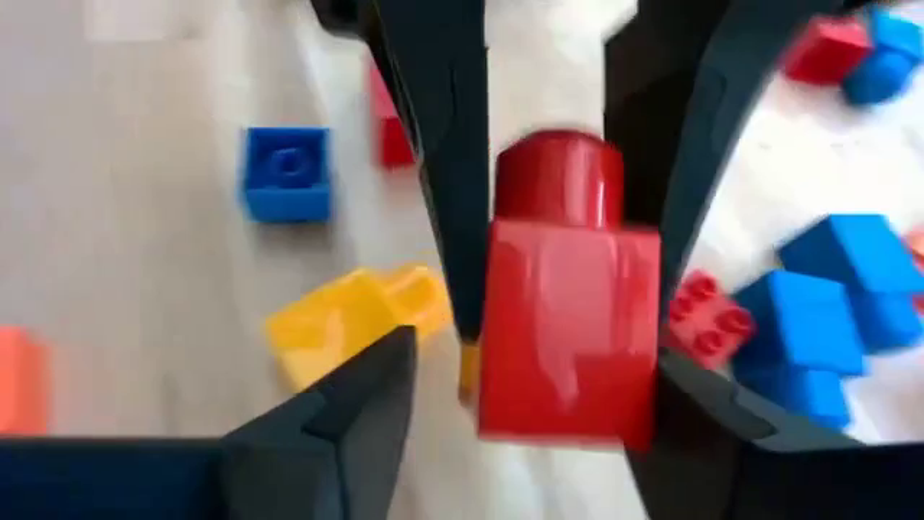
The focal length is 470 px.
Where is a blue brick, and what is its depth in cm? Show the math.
Pixel: (286, 168)
Edge pixels: (286, 127), (286, 221)
Apparent size = 221 - 127 = 94 px
Physical size ≈ 3.7 cm
Distance from the camera = focal length · physical size / apparent size = 470 · 3.7 / 94 = 18.5 cm
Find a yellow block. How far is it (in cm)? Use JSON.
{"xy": [338, 319], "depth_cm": 14.9}
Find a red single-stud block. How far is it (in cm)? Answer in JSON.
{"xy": [832, 45], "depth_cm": 27.6}
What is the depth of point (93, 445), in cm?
3.6
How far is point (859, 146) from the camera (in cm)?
26.1
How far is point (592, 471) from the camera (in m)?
0.162
